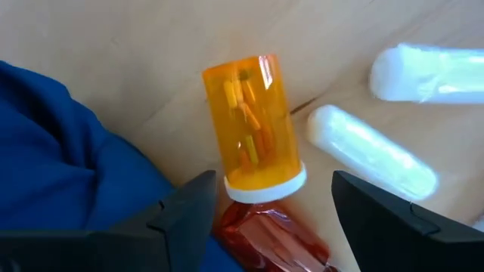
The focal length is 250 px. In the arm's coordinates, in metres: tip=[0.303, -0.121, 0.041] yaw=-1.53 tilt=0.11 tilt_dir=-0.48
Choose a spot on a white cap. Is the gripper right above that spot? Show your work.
White cap: at (251, 196)
Where the gripper would land: (263, 170)
Error right in the picture ≈ -0.007 m
Error up in the picture ≈ -0.014 m
Picture right, in the arm's axes = (cos(yaw), sin(yaw)) = (cos(-1.53), sin(-1.53)) = (0.041, -0.999)
Picture up, in the arm's axes = (-sin(yaw), cos(yaw)) = (0.999, 0.041)
Move = error right * picture right + error up * picture up = -0.007 * (0.041, -0.999) + (-0.014) * (0.999, 0.041) = (-0.014, 0.006) m
New position = tip + move = (0.303, -0.121) + (-0.014, 0.006) = (0.289, -0.115) m
Distance to move = sqrt((-0.014)^2 + 0.006^2) = 0.015 m
Lined up (within 0.02 m)? 0.015 < 0.02, so yes
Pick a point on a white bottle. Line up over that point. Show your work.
White bottle: at (420, 74)
Where the gripper would land: (263, 170)
Error right in the picture ≈ 0.080 m
Error up in the picture ≈ 0.047 m
Picture right, in the arm's axes = (cos(yaw), sin(yaw)) = (cos(-1.53), sin(-1.53)) = (0.041, -0.999)
Picture up, in the arm's axes = (-sin(yaw), cos(yaw)) = (0.999, 0.041)
Move = error right * picture right + error up * picture up = 0.080 * (0.041, -0.999) + 0.047 * (0.999, 0.041) = (0.050, -0.078) m
New position = tip + move = (0.303, -0.121) + (0.050, -0.078) = (0.353, -0.199) m
Distance to move = sqrt(0.050^2 + (-0.078)^2) = 0.093 m
Already lined up (within 0.02 m)? 0.093 >= 0.02, so no
